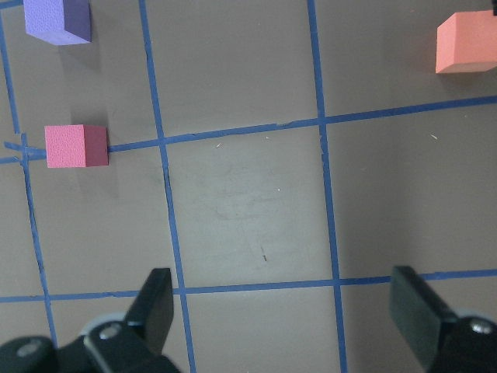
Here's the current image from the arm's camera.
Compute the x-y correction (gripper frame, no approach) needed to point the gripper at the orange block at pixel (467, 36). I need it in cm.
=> right 22.7 centimetres; up 15.3 centimetres
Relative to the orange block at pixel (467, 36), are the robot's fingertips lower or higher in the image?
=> lower
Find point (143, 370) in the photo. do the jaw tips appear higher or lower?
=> higher
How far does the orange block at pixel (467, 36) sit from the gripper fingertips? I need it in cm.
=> 40.7 centimetres
